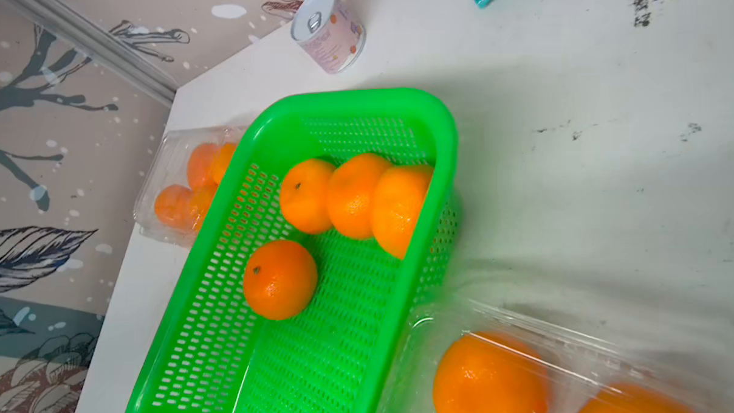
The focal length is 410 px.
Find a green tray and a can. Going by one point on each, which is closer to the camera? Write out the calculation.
Green tray: at (254, 393), depth ~ 43.7 cm
Can: at (327, 31), depth ~ 49.6 cm
Depths: 43.7 < 49.6
Closer to the camera: green tray
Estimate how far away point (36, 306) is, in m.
0.688
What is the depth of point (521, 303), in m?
0.310
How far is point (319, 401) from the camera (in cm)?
38.4
